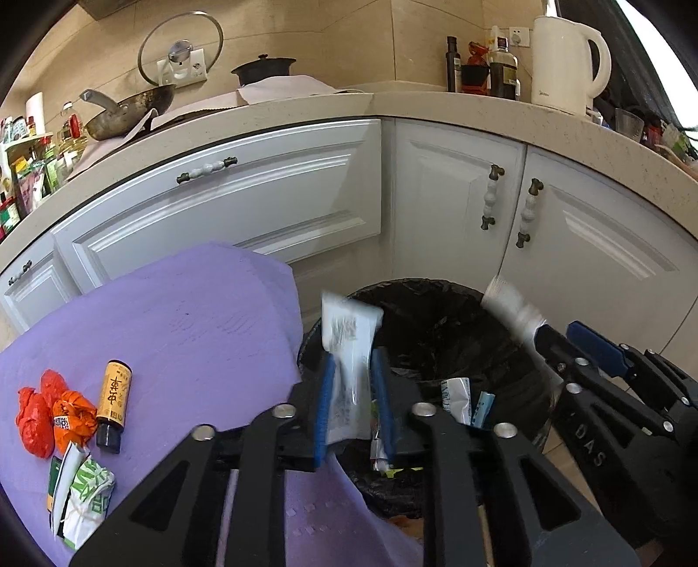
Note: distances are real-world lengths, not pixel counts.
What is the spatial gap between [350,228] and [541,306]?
46.8 cm

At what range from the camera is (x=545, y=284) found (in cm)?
35.6

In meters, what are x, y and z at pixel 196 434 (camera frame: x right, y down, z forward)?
(-0.048, 0.043, 0.063)

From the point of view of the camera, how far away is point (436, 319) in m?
0.355

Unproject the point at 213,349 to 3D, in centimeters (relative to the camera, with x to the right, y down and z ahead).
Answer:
(-10.1, 4.1, 17.3)

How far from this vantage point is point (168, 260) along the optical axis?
0.281 m

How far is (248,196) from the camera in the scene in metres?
0.477

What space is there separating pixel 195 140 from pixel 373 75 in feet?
1.901

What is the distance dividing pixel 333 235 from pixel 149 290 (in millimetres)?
464

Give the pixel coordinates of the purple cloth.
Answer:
(196, 327)

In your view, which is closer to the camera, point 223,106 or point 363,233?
point 223,106

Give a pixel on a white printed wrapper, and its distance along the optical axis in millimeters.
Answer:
(349, 345), 122 millimeters

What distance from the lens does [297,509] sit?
0.094 meters

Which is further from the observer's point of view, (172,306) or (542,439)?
(172,306)

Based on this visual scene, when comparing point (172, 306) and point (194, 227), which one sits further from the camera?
point (194, 227)

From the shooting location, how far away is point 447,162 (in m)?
0.449

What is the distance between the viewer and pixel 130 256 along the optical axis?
1.299 feet

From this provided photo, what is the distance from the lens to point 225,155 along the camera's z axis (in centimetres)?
40.5

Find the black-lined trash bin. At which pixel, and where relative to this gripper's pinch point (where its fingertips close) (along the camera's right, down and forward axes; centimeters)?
[419, 284], offset (8.6, -4.6, 20.6)

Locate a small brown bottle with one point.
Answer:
(114, 401)

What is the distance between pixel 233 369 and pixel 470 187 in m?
0.465
